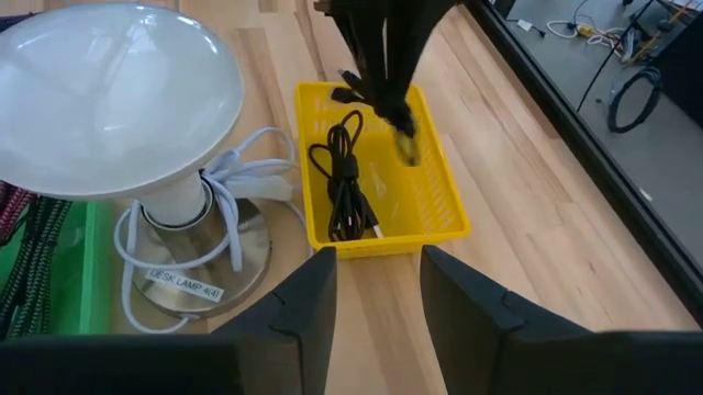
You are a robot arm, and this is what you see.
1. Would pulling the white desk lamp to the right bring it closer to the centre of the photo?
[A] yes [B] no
[A]
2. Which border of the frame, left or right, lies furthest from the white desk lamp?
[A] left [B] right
[B]
